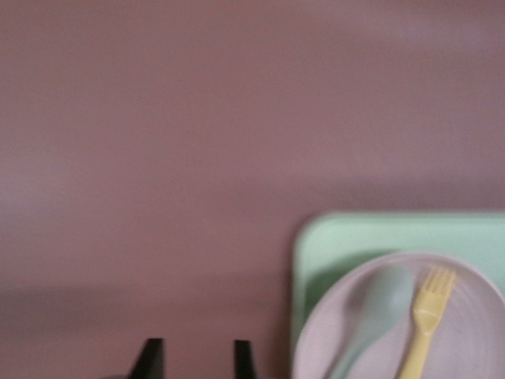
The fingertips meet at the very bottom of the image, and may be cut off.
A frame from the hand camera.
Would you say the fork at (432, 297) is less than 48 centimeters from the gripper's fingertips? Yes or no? yes
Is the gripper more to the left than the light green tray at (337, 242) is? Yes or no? yes
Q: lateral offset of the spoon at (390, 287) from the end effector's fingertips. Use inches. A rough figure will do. About 6 inches right.
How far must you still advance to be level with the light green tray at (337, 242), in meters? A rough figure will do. 0.17 meters from the fingertips.
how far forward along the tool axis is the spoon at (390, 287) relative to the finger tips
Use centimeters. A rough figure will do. It's 16 centimeters.
